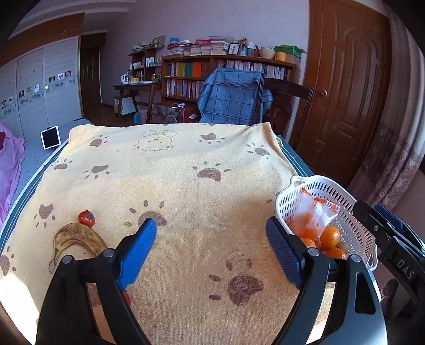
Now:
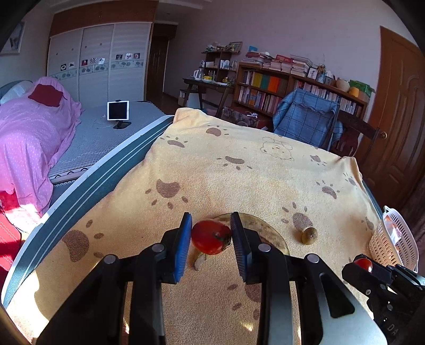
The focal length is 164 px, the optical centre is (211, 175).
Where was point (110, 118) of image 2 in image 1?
[46, 147]
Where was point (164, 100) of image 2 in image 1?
[104, 111]
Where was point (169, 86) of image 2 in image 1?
[106, 95]
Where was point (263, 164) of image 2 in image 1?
[128, 163]
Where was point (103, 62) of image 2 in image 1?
[38, 89]
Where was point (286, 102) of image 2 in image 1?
[208, 84]
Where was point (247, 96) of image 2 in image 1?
[174, 88]
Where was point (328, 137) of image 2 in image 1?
[257, 108]
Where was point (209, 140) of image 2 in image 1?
[89, 153]
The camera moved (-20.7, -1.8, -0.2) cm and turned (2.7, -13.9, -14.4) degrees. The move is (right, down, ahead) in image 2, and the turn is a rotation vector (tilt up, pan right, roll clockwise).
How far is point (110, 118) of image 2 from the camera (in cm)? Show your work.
Match in image 1: (46, 147)
Lens distortion: too large to triangulate
Estimated depth ≈ 119.5 cm
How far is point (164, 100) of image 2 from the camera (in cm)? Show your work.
Match in image 1: (104, 111)
Lens distortion: too large to triangulate
Estimated depth ≈ 381.2 cm
